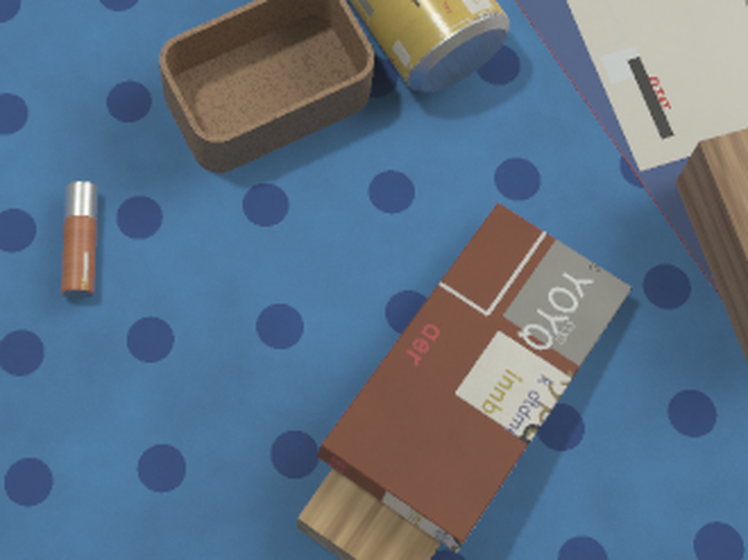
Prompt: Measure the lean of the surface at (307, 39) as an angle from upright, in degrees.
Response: ~90 deg

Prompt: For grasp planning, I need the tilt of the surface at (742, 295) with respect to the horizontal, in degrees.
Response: ~90 deg

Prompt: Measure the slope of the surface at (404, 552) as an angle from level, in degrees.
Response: ~0 deg

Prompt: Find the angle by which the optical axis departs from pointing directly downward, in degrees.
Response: ~18 deg

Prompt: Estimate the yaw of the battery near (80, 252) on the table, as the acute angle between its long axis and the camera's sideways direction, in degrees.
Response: ~89 deg

